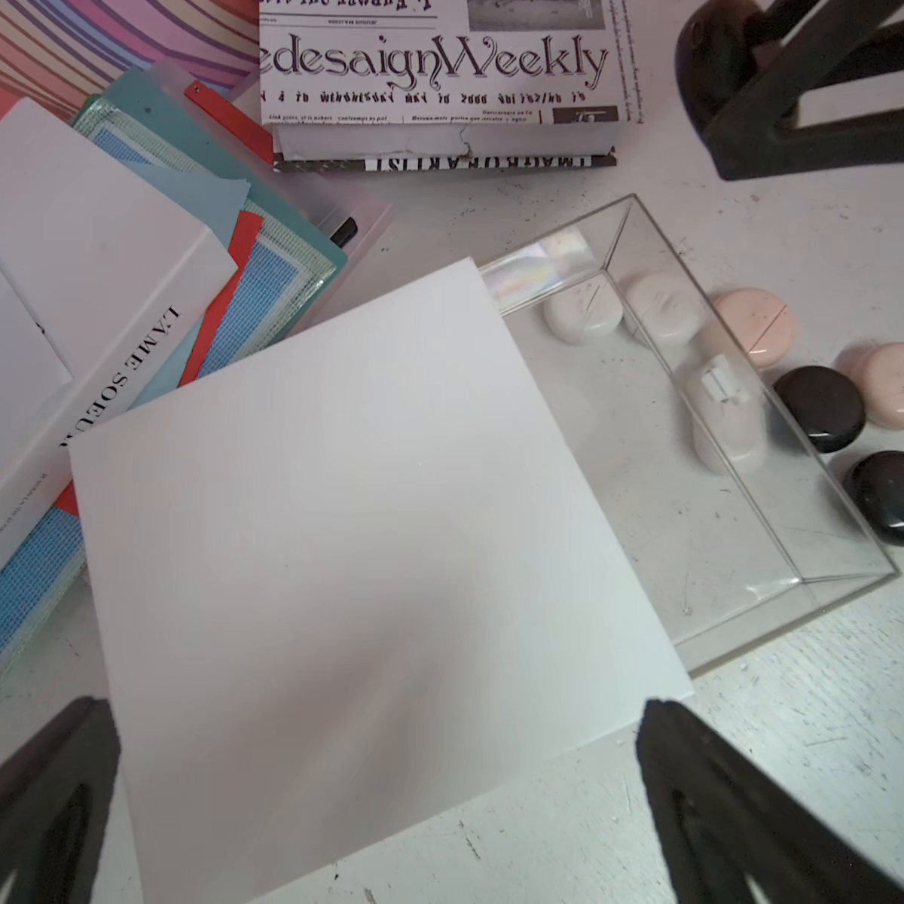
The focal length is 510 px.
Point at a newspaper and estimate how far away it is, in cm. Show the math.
Pixel: (360, 61)
Edges: (260, 62), (634, 62)
Size in pixels = 634 − 260 = 374 px
True size ≈ 24.7 cm
Depth = focal length × true size / size in pixels = 510 × 24.7 / 374 = 33.7 cm
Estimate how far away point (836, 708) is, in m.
0.258
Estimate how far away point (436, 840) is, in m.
0.260
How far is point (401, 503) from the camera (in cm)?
16.9
